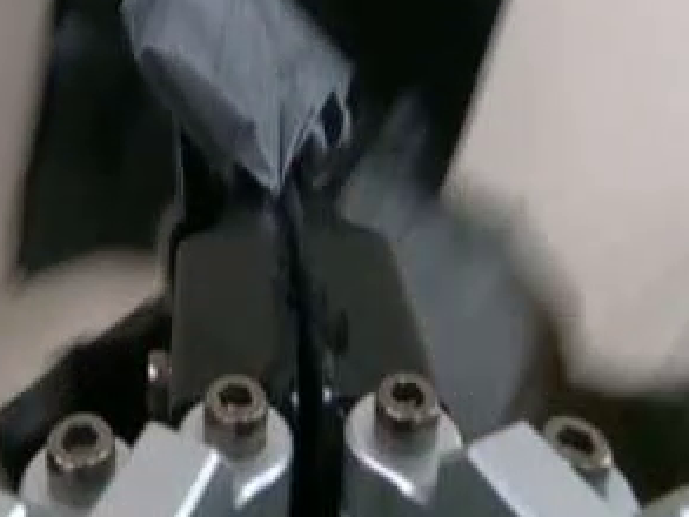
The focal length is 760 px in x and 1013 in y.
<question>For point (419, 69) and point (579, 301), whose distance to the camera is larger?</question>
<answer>point (579, 301)</answer>
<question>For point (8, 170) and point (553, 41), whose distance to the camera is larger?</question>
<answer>point (553, 41)</answer>
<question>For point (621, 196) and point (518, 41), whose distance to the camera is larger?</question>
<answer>point (621, 196)</answer>
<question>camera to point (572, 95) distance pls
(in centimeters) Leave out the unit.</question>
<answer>64.8</answer>
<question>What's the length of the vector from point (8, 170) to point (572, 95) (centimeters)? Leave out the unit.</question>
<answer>44.2</answer>
